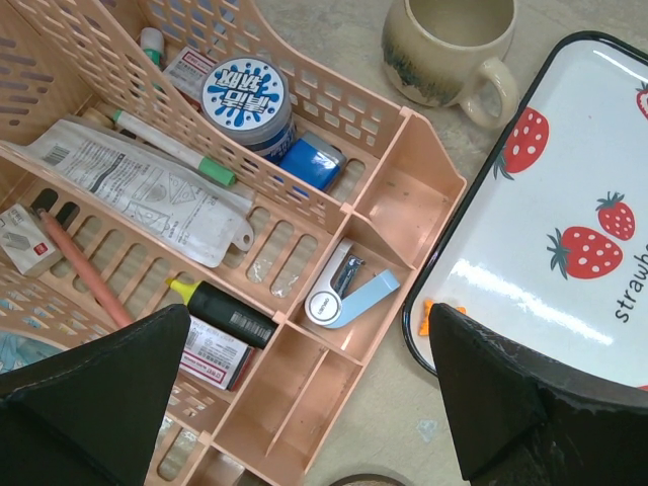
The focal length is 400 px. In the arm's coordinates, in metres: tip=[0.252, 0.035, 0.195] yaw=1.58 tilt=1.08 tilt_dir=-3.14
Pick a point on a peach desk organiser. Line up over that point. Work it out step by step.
Peach desk organiser: pixel (71, 55)
Spot straight below the gripper: (313, 328)
Error right in the picture ≈ -0.175 m
Error up in the picture ≈ 0.191 m
Picture right, in the arm's axes = (cos(yaw), sin(yaw)) = (cos(1.58), sin(1.58)) = (-0.009, 1.000)
Picture up, in the arm's axes = (-sin(yaw), cos(yaw)) = (-1.000, -0.009)
Move = error right · picture right + error up · picture up = -0.175 · (-0.009, 1.000) + 0.191 · (-1.000, -0.009) = (-0.189, -0.177) m
Goal = tip + move = (0.252, 0.035) + (-0.189, -0.177) = (0.063, -0.142) m
Length of the move = √((-0.189)² + (-0.177)²) = 0.259 m
Lined up before moving (within 0.02 m)? 0.259 ≥ 0.02, so no
